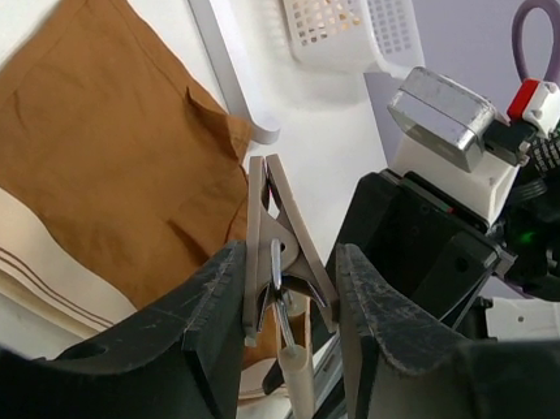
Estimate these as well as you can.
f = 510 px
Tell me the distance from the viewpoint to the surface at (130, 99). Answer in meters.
0.331

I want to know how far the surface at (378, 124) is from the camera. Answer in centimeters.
83.4

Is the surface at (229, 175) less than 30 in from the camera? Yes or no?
Yes

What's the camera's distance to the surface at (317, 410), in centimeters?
24.6

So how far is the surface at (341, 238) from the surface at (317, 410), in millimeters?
85

